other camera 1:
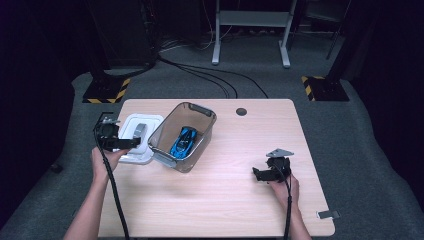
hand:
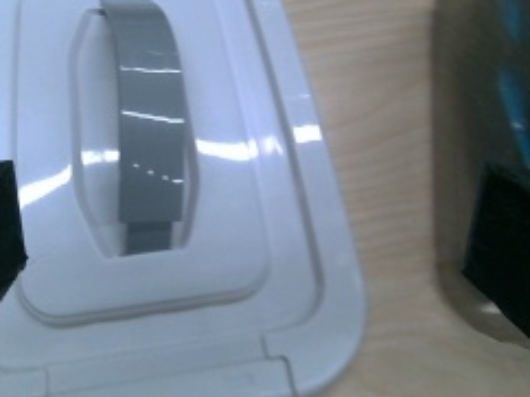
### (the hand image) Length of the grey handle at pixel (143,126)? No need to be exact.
It comes to about 10 centimeters.

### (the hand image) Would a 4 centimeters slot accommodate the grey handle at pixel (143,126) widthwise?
Yes

